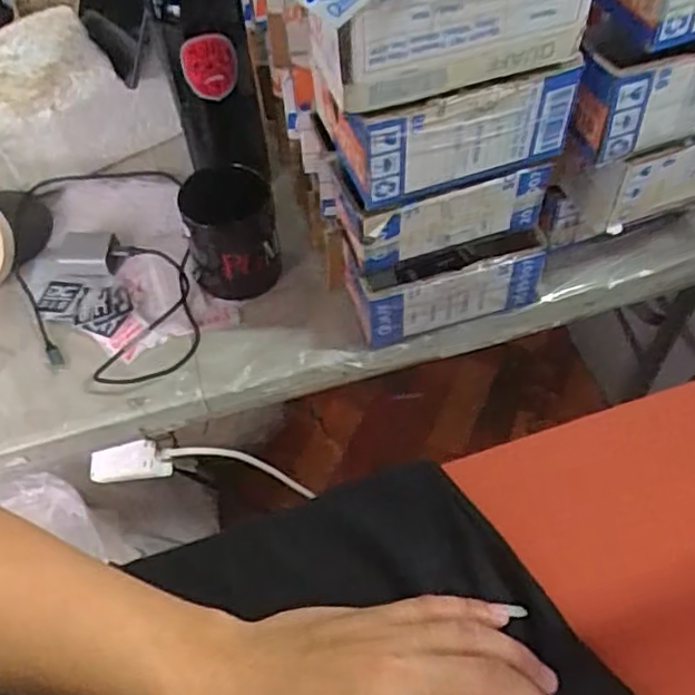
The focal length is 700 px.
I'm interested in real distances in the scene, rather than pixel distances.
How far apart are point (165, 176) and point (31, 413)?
1.015ft

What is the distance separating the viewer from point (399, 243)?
0.535m

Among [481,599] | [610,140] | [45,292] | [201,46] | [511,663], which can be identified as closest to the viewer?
[511,663]

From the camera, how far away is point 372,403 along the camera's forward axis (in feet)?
4.841

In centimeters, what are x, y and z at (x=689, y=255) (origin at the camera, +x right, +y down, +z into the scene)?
(31.7, -8.5, 64.7)

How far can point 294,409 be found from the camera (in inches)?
58.14

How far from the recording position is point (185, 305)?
2.132 ft

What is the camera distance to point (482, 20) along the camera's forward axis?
38.7 centimetres

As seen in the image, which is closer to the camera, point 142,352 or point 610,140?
point 610,140

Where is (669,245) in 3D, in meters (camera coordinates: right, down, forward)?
(0.302, -0.095, 0.656)

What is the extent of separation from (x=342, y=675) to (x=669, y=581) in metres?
0.180

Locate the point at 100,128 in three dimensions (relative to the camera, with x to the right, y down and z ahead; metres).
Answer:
(-0.268, -0.238, 0.761)

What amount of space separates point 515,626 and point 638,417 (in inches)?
5.71

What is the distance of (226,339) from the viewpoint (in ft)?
2.122

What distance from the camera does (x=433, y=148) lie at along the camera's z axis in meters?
0.455

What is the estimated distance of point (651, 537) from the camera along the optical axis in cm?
37.2

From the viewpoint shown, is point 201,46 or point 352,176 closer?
point 352,176

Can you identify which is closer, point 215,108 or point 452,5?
point 452,5

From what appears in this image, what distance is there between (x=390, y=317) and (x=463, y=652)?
30.7 centimetres

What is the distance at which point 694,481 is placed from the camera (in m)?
0.387

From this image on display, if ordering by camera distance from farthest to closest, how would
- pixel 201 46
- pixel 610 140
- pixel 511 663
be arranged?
pixel 201 46 → pixel 610 140 → pixel 511 663

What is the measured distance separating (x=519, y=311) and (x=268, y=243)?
0.770 ft

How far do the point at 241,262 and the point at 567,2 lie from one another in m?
0.343
